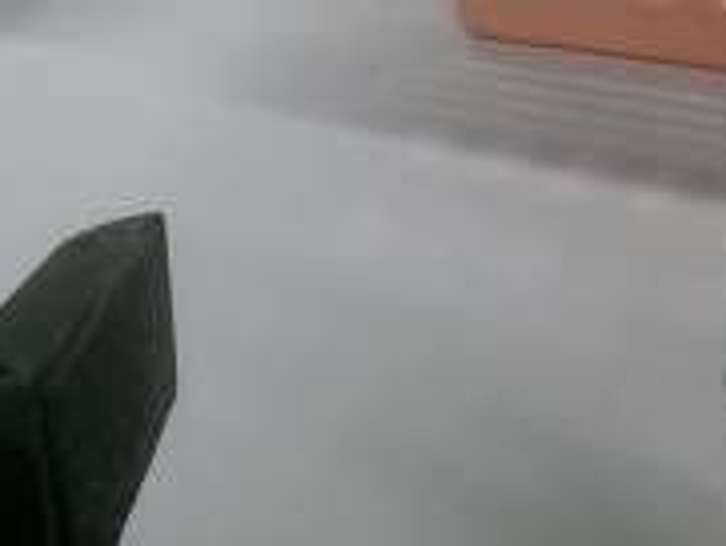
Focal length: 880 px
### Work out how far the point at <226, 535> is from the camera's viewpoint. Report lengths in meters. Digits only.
0.136

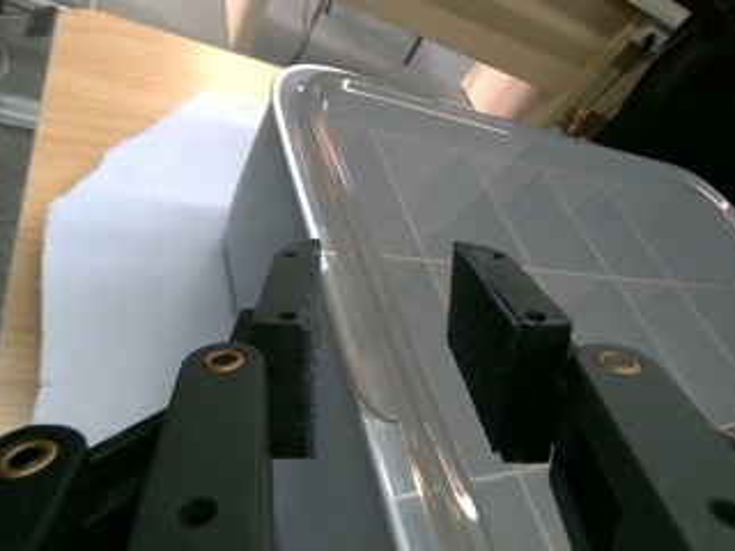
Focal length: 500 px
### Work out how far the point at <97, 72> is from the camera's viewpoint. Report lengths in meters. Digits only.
0.283

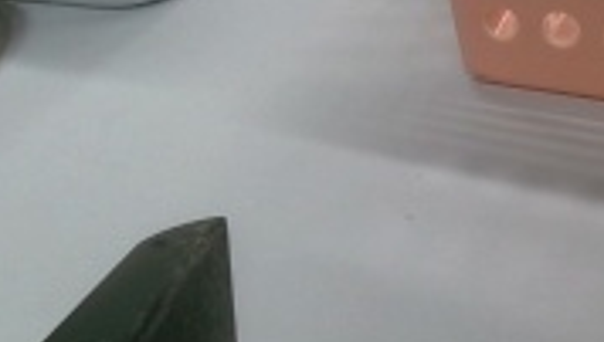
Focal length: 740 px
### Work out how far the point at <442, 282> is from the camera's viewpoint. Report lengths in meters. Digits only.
0.156

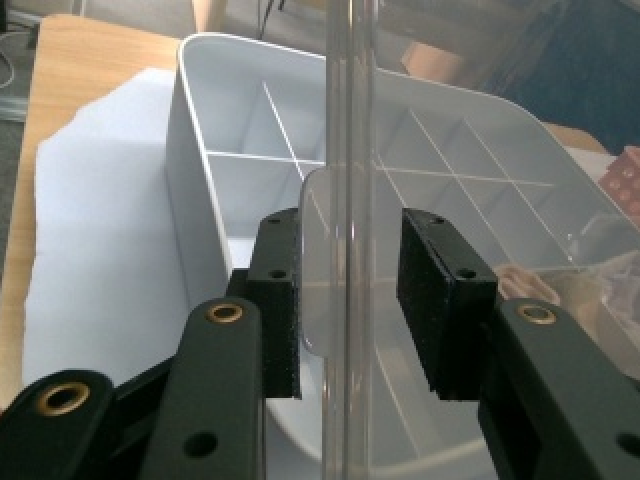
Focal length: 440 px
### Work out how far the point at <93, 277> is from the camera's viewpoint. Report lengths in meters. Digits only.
0.212

